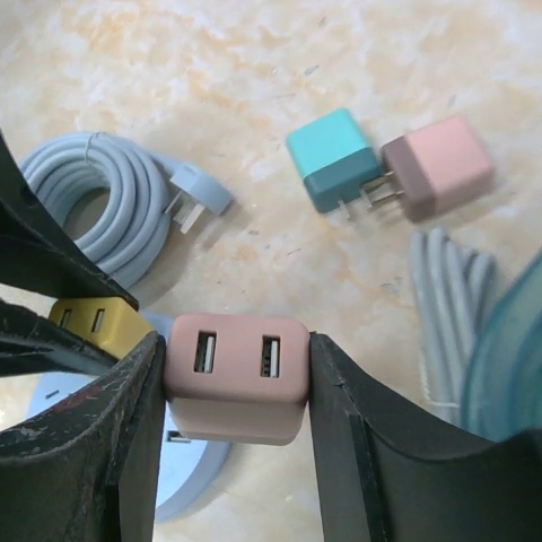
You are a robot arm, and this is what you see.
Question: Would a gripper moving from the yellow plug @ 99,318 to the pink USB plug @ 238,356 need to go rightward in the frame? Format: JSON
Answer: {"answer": "yes"}

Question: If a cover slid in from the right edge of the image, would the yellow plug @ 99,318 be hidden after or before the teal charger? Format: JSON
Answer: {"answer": "after"}

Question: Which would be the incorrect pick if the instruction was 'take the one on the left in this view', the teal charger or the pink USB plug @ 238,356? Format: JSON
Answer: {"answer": "the teal charger"}

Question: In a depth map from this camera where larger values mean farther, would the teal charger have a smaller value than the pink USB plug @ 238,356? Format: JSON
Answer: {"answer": "no"}

